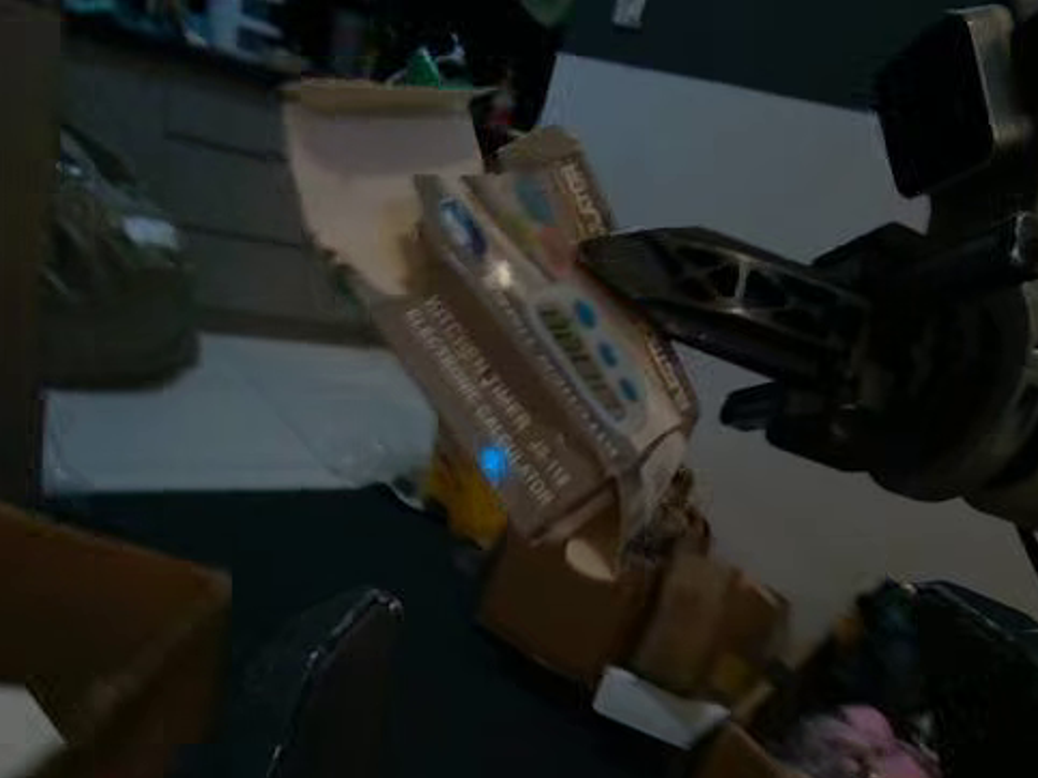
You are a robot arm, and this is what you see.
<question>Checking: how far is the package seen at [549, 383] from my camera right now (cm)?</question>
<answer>Around 19.2 cm.</answer>
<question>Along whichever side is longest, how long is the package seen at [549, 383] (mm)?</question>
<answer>Around 114 mm.</answer>
